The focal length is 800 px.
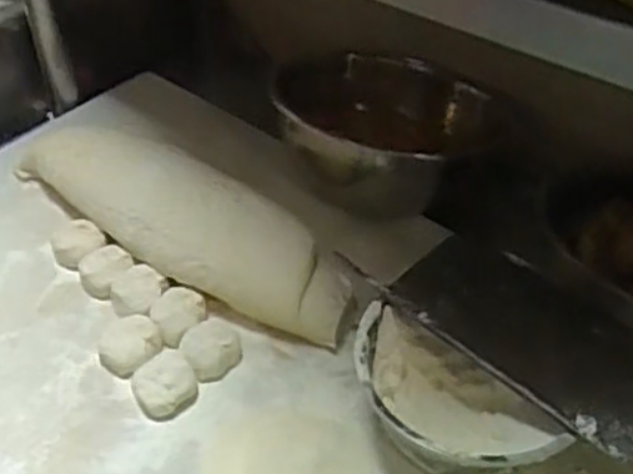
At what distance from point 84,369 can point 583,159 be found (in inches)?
20.77

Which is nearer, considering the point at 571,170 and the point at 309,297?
the point at 309,297

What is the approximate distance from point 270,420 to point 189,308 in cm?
13.4

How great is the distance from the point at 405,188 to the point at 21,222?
1.314 ft

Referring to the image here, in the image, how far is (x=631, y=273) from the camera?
704mm

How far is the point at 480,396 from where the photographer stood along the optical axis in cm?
66.5

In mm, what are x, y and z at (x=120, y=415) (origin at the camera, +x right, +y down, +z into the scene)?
(-165, 151, 686)

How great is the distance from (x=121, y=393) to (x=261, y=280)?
15.7 cm

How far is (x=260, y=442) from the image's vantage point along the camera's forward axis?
66.6 centimetres

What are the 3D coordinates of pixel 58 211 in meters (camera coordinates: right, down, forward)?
(-0.266, -0.026, 0.837)

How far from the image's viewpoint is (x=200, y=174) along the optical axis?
2.647 feet

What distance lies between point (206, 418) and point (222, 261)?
0.490 ft

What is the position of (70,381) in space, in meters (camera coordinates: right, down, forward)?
(-0.216, 0.127, 0.717)

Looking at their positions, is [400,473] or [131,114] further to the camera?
[131,114]

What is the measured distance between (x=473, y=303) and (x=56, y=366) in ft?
1.230

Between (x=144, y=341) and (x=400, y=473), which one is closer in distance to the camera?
(x=400, y=473)

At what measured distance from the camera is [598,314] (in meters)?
0.676

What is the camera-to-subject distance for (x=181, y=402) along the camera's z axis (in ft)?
2.266

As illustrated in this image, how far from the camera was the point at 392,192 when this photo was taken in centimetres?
85.3

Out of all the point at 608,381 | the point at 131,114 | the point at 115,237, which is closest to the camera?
the point at 608,381

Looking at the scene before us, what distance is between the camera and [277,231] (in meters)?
0.748

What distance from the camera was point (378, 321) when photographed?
0.676 m

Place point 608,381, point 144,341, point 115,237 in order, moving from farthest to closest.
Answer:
point 115,237 → point 144,341 → point 608,381
